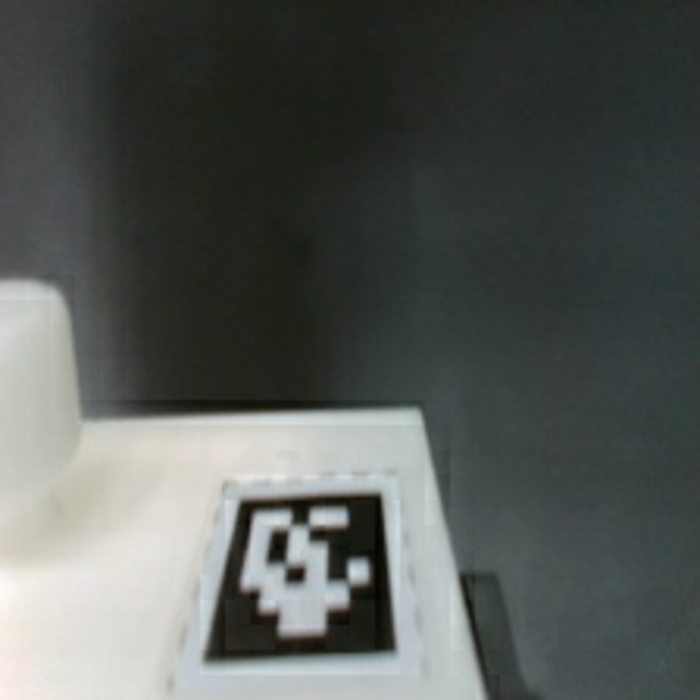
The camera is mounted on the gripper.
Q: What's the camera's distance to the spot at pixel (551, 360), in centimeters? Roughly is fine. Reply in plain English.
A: The camera is separated from the spot at pixel (551, 360) by 14 cm.
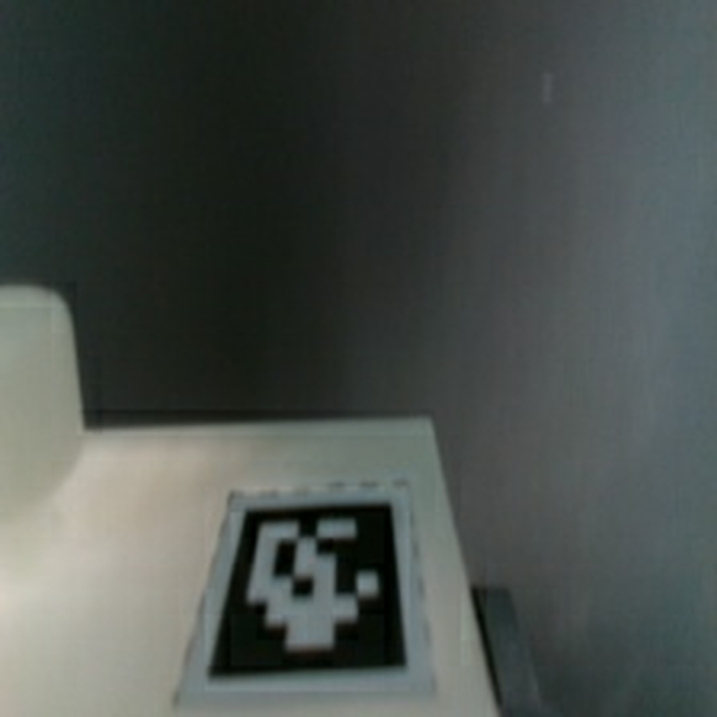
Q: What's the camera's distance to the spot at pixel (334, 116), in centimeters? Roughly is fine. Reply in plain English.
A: The camera is separated from the spot at pixel (334, 116) by 13 cm.
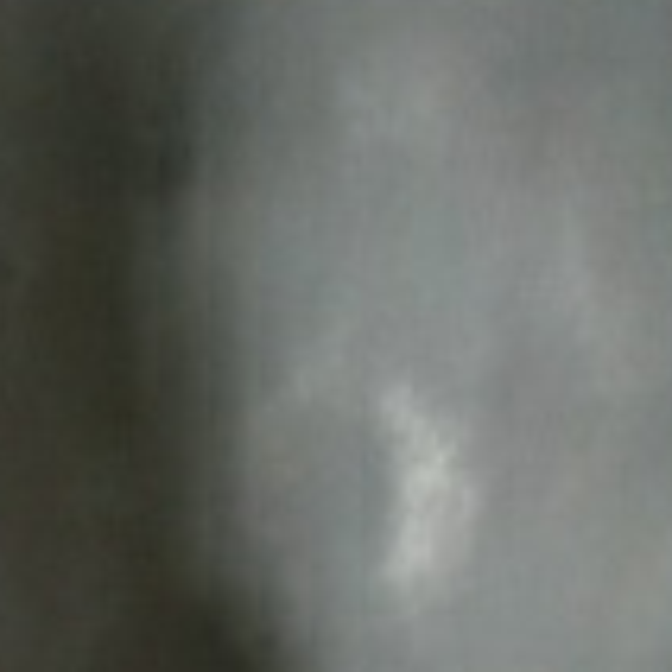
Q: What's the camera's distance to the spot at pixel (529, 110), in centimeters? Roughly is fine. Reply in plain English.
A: The camera is separated from the spot at pixel (529, 110) by 14 cm.
